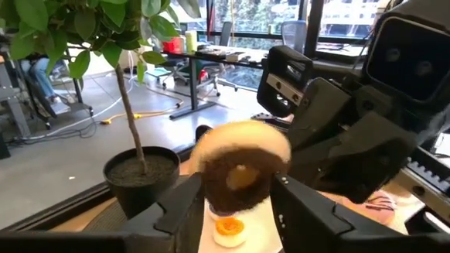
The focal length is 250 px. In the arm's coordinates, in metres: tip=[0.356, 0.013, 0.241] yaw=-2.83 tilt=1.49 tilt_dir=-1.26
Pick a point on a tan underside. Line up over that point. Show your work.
Tan underside: pixel (240, 174)
Spot straight below the gripper: (238, 185)
Offset right in the image ≈ 0.001 m
Offset up in the image ≈ 0.005 m
Image right, in the arm's axes = (cos(yaw), sin(yaw)) = (cos(-2.83), sin(-2.83)) = (-0.952, -0.307)
Image up, in the arm's axes = (-sin(yaw), cos(yaw)) = (0.307, -0.952)
Move = offset right · image right + offset up · image up = 0.001 · (-0.952, -0.307) + 0.005 · (0.307, -0.952) = (0.001, -0.005) m
Target = tip + move = (0.356, 0.013) + (0.001, -0.005) = (0.357, 0.008) m
Distance to move = √(0.001² + (-0.005)²) = 0.005 m
Lined up to begin with (within 0.02 m)? 0.005 < 0.02, so yes
